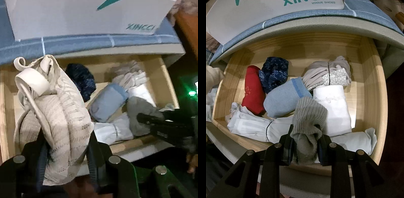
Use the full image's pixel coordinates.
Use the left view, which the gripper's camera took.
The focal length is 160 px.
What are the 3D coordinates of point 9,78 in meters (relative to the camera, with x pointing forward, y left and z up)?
(0.324, 0.209, 0.047)

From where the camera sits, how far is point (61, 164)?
0.103 m

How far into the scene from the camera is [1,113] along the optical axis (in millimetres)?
252

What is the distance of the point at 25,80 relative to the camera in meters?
0.103

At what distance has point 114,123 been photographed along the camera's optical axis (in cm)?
34.0

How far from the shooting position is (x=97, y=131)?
11.78 inches

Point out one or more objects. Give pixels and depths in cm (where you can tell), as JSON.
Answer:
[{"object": "open wooden drawer", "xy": [4, 105], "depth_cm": 26.2}, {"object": "white shoe box", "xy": [81, 1], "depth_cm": 19.5}, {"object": "cream lace bra", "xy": [59, 115]}]

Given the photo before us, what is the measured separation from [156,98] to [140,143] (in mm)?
198

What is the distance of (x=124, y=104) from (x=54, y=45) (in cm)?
23.2

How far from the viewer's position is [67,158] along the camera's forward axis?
102 millimetres

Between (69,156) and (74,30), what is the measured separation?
0.222m

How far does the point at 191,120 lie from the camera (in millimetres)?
209

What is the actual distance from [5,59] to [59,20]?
0.109 m

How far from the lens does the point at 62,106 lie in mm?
107

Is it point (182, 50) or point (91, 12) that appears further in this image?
point (182, 50)

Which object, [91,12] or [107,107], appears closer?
[91,12]

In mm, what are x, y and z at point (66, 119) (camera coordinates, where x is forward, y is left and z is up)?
(104, 22, -14)
